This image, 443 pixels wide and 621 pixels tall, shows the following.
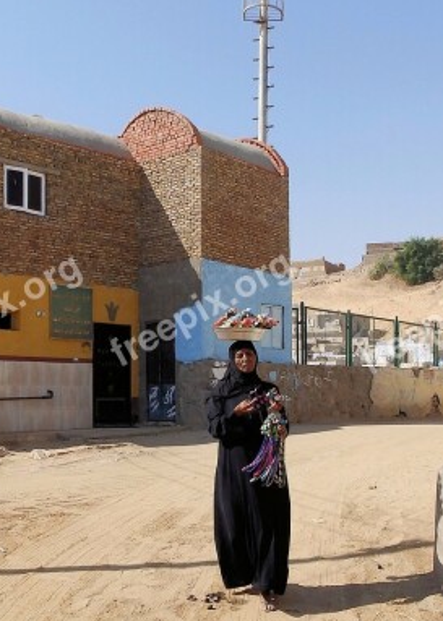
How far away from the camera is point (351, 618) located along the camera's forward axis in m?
4.16

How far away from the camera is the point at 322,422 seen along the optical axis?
18.2 m

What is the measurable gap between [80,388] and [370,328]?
30.9 ft

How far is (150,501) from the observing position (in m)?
7.77

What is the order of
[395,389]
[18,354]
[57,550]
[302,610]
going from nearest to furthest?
[302,610]
[57,550]
[18,354]
[395,389]

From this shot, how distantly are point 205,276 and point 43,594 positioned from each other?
12.9 meters

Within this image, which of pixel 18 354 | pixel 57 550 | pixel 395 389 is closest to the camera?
pixel 57 550

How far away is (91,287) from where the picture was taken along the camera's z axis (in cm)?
1696

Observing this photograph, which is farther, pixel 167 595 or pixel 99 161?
pixel 99 161

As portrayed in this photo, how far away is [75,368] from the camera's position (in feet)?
53.3

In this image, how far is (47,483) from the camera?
898 centimetres

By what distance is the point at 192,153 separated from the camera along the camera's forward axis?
57.4 feet

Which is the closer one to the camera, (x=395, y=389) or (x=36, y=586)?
(x=36, y=586)

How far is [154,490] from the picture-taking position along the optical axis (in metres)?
8.51

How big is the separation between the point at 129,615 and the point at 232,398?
1.45 metres

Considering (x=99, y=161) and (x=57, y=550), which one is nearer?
(x=57, y=550)

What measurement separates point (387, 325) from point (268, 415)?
775 inches

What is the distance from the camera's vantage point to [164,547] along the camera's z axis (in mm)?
5811

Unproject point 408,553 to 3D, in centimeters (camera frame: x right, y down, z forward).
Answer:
(143, 186, 552)

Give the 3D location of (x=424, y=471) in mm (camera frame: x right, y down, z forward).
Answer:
(2640, 2088, 9443)

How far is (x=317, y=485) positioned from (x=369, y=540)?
2801 mm

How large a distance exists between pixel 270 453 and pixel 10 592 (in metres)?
1.88

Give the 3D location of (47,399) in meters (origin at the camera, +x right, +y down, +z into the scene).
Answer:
(-3.65, 1.88, 15.60)
